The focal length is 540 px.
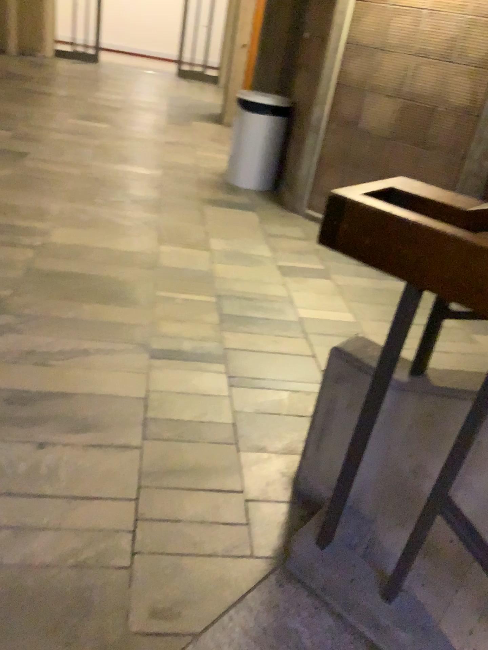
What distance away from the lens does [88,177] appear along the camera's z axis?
409 cm

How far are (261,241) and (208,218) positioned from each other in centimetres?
45

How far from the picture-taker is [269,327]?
8.25ft

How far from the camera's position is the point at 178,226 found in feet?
11.6

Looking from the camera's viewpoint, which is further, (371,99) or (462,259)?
(371,99)

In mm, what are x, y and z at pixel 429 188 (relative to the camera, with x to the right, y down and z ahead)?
(404, -282, 1180)

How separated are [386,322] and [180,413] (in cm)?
133

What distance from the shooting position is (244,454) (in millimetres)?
1744

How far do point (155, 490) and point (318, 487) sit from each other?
46cm

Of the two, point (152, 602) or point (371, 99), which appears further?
point (371, 99)

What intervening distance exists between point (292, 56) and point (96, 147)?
190 centimetres

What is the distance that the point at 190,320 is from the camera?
2.45 m

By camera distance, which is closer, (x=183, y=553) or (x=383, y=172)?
(x=183, y=553)

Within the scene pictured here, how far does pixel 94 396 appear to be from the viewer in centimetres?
186

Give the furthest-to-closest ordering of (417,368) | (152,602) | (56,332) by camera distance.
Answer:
1. (56,332)
2. (417,368)
3. (152,602)

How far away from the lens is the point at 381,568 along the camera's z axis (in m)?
1.36

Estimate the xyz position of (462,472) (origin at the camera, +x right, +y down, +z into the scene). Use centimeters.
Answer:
(47, 33, 115)

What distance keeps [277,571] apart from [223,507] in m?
0.24

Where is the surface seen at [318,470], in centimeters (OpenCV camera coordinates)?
(21, 43, 155)

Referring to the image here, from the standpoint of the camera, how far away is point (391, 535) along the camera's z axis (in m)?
1.41

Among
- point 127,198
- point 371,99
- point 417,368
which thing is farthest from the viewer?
point 127,198

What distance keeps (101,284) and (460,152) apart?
2.27 metres

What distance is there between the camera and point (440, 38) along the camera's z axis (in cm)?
322
